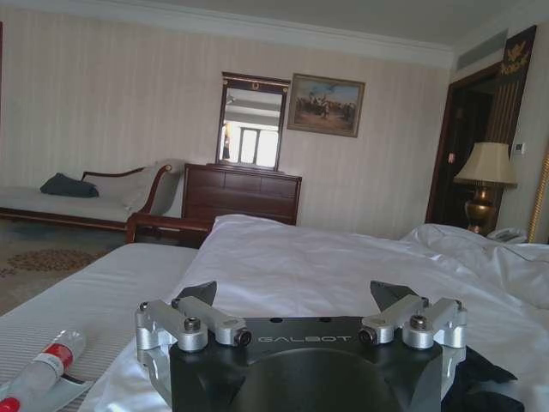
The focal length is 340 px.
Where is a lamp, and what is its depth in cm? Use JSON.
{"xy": [486, 169], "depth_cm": 247.4}
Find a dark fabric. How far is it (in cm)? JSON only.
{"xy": [60, 184], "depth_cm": 331.7}
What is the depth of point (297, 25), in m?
3.563
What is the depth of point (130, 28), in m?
3.506
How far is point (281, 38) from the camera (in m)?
3.592
